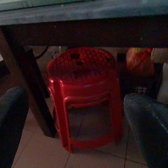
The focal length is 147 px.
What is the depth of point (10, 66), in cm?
54.2
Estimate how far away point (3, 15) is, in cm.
39.1
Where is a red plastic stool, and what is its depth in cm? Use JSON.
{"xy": [83, 94], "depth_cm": 53.8}
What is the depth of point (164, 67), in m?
0.796
